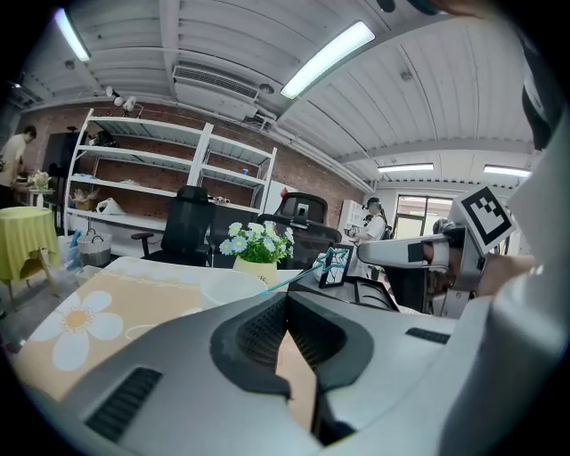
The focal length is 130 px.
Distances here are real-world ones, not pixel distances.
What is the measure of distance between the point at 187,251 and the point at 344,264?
1.34 meters

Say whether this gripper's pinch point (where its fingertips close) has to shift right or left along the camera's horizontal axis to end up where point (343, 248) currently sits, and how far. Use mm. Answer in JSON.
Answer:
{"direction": "right", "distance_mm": 182}

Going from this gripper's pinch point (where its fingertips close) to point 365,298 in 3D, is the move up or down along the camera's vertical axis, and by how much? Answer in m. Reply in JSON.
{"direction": "down", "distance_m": 0.153}

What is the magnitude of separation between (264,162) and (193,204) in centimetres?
142.3

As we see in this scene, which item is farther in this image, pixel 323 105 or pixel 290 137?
pixel 290 137

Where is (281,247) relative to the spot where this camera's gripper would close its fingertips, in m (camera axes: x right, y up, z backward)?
(-0.017, 0.003, -0.237)

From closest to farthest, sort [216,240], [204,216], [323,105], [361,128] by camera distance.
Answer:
1. [204,216]
2. [216,240]
3. [323,105]
4. [361,128]

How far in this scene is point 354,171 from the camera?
3.70 meters

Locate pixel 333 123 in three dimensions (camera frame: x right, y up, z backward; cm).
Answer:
(87.3, 190.9, -201.2)

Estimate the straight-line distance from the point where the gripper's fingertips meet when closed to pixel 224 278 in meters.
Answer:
0.15

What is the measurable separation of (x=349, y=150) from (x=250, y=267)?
3.47 metres

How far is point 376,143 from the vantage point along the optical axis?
2.17 meters

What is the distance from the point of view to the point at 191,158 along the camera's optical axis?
69.96 inches

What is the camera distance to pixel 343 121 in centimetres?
188.4

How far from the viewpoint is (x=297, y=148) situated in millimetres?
2542

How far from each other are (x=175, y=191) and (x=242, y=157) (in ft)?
4.02

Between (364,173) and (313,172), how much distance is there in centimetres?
183.7

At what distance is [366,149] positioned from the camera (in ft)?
8.09

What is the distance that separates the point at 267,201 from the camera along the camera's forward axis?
6.560 feet

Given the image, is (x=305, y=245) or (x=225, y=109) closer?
(x=305, y=245)

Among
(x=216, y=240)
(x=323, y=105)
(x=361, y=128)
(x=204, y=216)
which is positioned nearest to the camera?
(x=204, y=216)

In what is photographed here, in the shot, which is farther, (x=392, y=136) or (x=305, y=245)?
(x=392, y=136)

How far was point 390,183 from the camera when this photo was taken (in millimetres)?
3507

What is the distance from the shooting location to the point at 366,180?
4.07 metres

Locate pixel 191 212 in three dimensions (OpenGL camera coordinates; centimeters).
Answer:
(-92.2, 15.2, -115.4)

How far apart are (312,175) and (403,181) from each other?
2.89 m

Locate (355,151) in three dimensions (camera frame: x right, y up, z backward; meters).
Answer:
(1.653, 1.796, -2.713)
